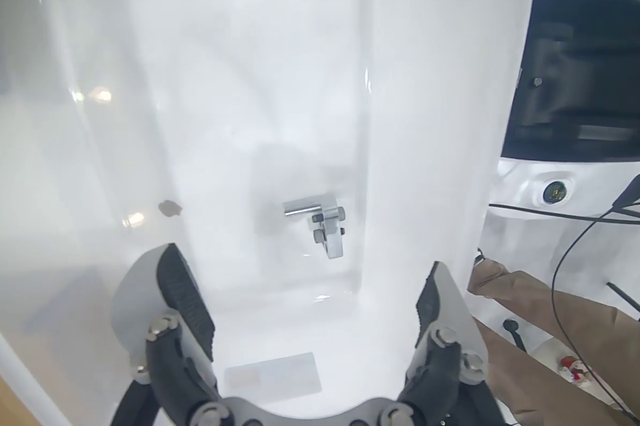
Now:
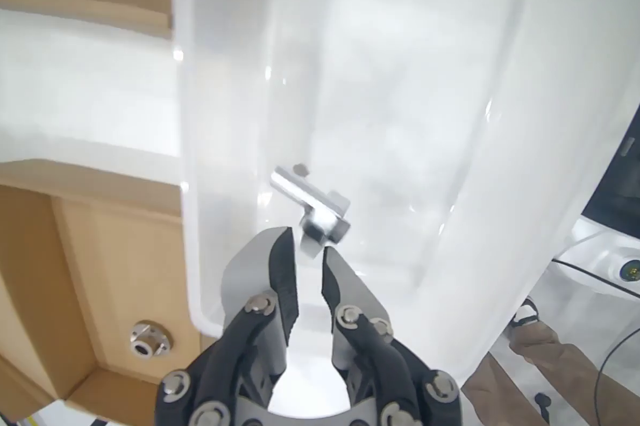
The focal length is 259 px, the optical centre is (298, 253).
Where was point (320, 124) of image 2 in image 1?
[172, 147]
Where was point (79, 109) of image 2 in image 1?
out of view
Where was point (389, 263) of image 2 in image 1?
[318, 280]
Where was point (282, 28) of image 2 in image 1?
[73, 38]
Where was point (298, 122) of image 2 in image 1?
[143, 151]
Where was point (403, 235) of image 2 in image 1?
[321, 246]
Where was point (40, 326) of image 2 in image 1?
out of view
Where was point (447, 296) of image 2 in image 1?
[391, 292]
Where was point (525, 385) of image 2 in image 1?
[491, 319]
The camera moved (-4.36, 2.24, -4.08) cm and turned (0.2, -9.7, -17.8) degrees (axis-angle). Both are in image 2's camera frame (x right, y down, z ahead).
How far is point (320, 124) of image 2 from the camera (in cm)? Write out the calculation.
Same point in image 1: (172, 147)
Lens distortion: small
Without the rotation = (172, 147) rotated by (-0.2, 9.7, 17.8) degrees = (257, 129)
Parallax in x = 257 - 320 = -63 px
Pixels from centre = 257 - 298 = -41 px
Depth = (focal length · move right - pixels from centre · move ahead) / parallax = (259 · (-4.36) - (-41) · (-4.08)) / (-63) = (-1129.24 - 167.28) / (-63) = -1296.52 / (-63) = 20.6 cm
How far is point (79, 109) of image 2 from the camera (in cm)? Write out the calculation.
Same point in image 1: out of view, so can't triangulate
Depth by eye ≈ 22.0 cm
